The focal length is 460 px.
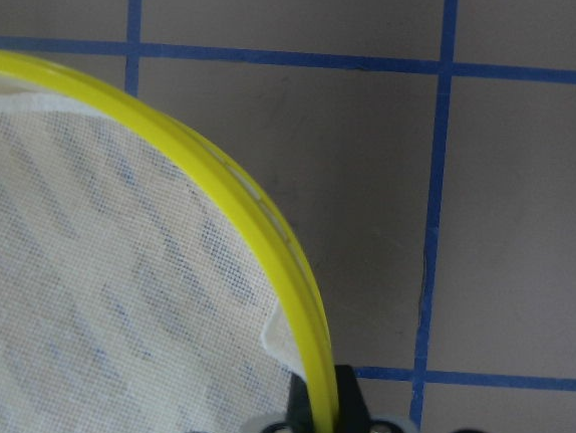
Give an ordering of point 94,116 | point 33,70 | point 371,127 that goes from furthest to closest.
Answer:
1. point 371,127
2. point 94,116
3. point 33,70

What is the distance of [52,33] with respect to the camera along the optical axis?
34.7 centimetres

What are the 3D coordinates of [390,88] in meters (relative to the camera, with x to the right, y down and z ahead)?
(0.077, -0.096, 0.348)

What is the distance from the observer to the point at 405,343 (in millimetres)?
365

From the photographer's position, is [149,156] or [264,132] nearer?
[149,156]

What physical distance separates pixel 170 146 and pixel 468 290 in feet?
1.011

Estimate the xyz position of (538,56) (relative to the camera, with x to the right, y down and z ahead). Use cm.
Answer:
(18.7, -11.9, 34.4)

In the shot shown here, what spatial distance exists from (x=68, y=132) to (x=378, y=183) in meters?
0.249

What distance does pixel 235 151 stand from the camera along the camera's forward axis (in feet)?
1.160

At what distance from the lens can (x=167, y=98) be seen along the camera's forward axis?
0.351m

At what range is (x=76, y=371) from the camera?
162mm

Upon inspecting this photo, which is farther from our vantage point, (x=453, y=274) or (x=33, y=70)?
(x=453, y=274)

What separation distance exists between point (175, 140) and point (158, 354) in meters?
0.082

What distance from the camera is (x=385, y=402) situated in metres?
0.369

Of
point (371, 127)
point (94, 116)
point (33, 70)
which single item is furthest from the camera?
point (371, 127)

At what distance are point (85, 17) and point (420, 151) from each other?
0.887 feet

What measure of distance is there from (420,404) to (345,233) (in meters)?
0.150

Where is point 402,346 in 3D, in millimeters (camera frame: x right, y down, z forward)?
(91, 102, 365)

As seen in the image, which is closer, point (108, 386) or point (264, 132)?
point (108, 386)

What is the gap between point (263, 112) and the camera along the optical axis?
351mm

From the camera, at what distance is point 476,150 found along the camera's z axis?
0.351 m

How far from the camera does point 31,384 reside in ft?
0.533

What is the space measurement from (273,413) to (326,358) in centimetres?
4.9
